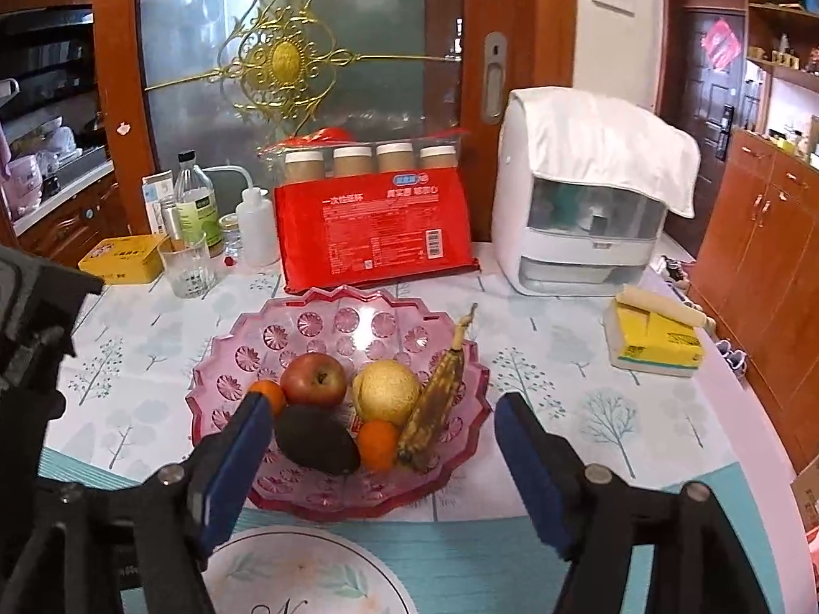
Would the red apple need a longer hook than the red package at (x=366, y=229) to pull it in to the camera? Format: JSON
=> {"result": "no"}
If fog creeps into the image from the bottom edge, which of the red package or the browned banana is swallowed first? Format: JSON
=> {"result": "the browned banana"}
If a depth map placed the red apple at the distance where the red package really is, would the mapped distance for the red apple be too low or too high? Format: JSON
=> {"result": "too high"}
